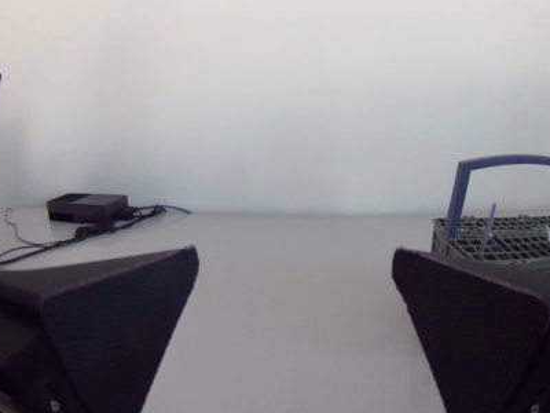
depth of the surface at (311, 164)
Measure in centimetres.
Maybe 78.5cm.
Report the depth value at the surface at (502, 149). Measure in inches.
Looks like 27.5in.
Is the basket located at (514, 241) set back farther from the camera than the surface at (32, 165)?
Nope
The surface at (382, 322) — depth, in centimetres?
I'd estimate 36.5cm.
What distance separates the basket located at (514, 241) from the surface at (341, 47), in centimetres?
Looks like 61.4cm.
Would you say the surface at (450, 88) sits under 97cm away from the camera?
Yep
